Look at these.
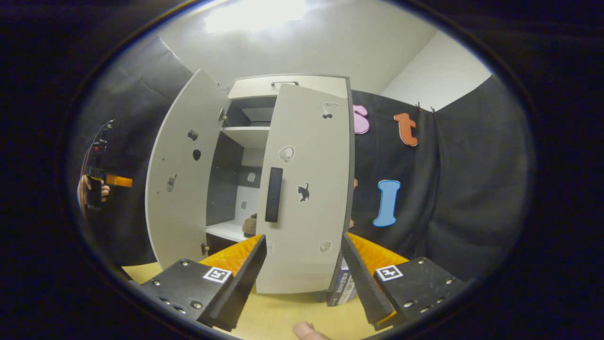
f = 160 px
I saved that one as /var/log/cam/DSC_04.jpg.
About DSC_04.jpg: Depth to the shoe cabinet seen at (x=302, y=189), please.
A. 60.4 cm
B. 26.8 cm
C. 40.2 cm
C

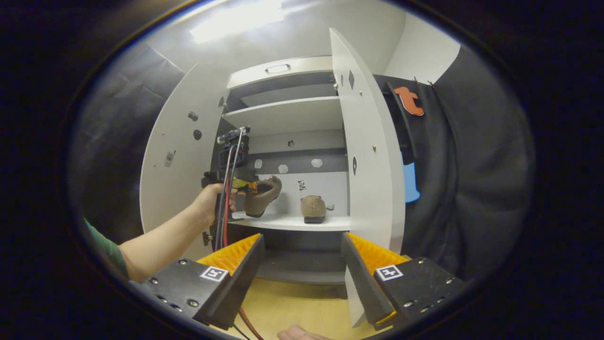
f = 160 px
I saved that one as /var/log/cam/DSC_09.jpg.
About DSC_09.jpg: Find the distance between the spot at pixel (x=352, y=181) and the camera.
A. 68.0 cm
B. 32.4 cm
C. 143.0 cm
B

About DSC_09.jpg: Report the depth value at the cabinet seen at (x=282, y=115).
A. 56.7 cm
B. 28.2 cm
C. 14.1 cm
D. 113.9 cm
A

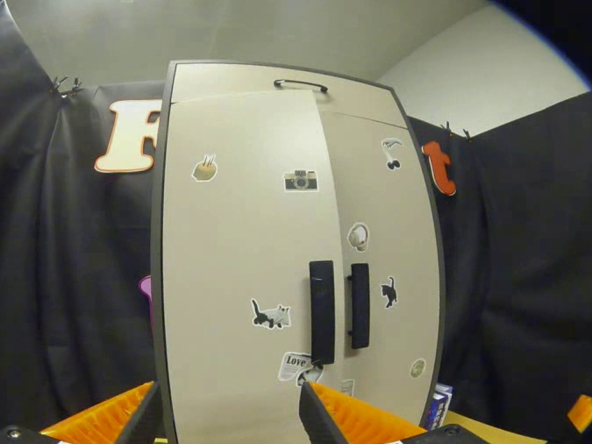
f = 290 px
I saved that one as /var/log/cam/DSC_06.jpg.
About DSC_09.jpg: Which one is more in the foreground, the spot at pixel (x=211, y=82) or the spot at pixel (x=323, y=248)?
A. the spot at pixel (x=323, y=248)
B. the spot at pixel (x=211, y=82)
B

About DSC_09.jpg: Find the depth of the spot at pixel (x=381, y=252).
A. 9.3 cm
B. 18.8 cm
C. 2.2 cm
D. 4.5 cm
A

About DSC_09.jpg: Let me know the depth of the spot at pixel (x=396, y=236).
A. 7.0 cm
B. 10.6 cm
B

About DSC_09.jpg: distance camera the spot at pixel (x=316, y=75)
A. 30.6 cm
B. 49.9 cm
B

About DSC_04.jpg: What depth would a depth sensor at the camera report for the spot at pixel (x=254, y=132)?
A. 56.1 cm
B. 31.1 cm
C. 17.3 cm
A

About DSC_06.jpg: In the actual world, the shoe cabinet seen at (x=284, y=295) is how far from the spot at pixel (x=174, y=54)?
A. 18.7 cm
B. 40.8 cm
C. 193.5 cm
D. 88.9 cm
C

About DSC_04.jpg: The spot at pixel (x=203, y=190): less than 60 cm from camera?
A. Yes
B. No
A

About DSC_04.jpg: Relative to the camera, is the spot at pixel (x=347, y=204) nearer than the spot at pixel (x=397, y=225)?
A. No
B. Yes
B

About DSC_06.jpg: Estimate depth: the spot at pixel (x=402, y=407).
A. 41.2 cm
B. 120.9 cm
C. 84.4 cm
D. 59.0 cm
A

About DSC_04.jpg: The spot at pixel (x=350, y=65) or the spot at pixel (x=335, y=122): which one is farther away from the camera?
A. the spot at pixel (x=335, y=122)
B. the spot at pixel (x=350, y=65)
B

